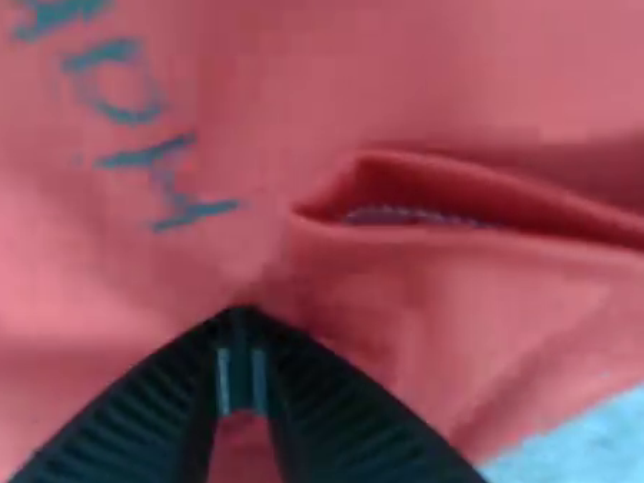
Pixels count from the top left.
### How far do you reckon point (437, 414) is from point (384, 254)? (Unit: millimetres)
roughly 35 millimeters

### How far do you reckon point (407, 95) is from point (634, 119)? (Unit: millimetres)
roughly 39 millimeters

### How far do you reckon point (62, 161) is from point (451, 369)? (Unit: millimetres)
roughly 83 millimeters

